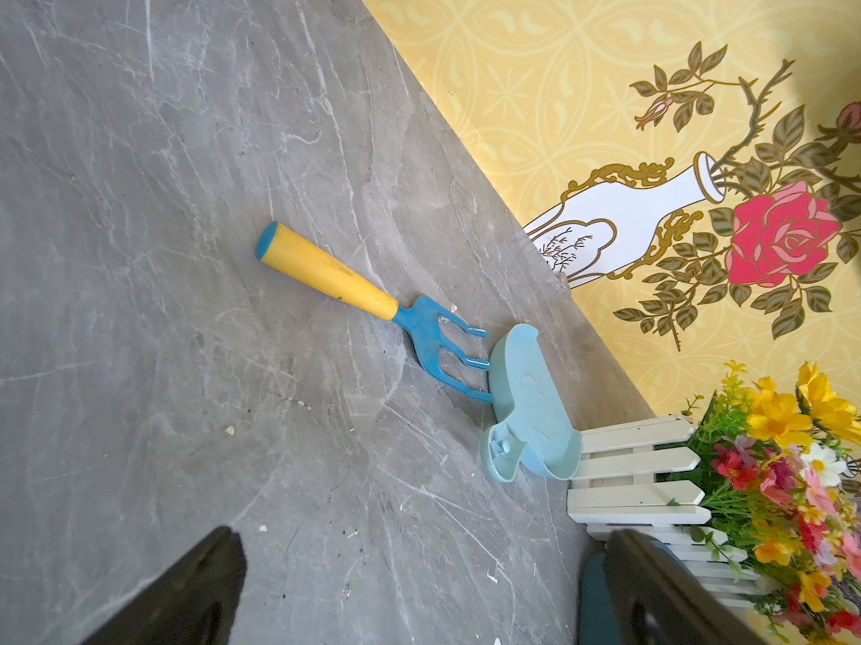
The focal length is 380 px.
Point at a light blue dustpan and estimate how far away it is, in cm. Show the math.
Pixel: (528, 394)
Edge pixels: (530, 326), (530, 470)
Span in the image = 470 - 326 = 144 px
True span ≈ 14.8 cm
Depth = focal length * true span / span in the image = 380 * 14.8 / 144 = 39.1 cm
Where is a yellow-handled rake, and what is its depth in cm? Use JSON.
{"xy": [284, 251], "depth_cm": 23.2}
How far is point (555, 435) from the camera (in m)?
0.41
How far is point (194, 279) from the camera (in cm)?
21.2
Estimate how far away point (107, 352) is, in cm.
17.6
